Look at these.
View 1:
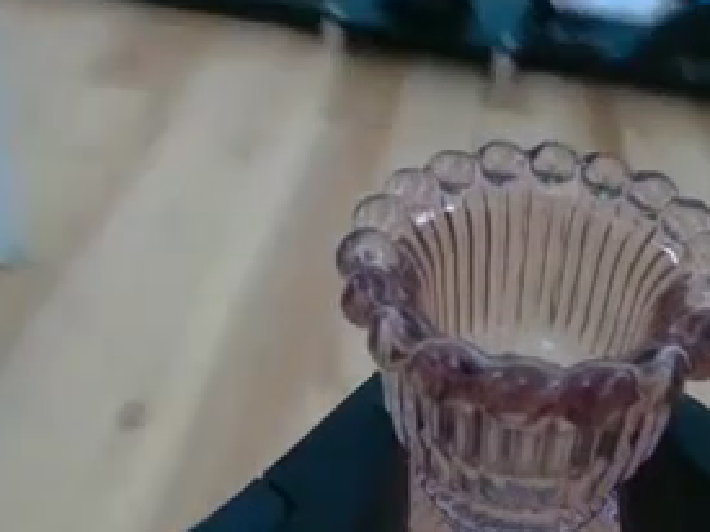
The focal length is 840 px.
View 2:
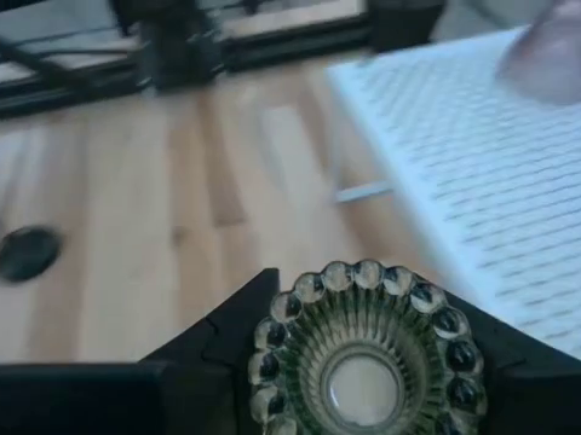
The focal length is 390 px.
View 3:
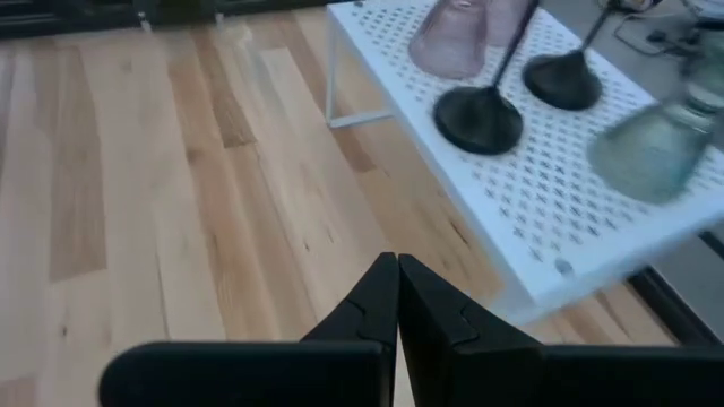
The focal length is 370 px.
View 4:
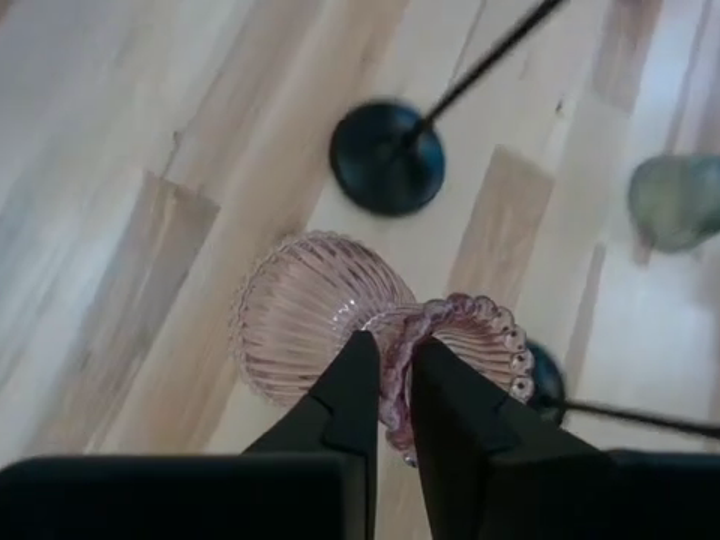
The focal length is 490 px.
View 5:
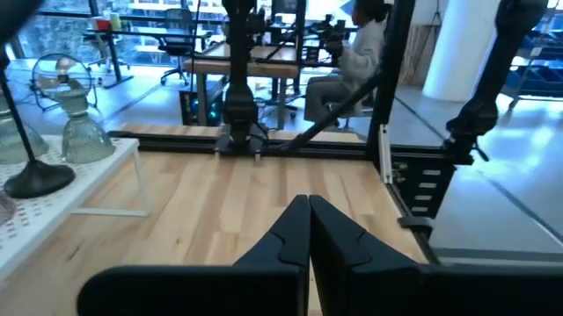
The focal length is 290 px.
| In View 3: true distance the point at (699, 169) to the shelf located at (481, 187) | 0.18 meters. |
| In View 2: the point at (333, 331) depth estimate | 0.07 meters. |
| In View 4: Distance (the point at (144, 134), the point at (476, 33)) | 0.22 meters. |
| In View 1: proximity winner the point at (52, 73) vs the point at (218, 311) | The point at (218, 311). |
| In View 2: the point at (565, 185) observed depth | 0.22 meters. |
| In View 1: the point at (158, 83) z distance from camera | 0.49 meters. |
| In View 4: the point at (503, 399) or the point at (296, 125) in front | The point at (503, 399). |
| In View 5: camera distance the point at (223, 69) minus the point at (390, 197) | 1.29 meters. |
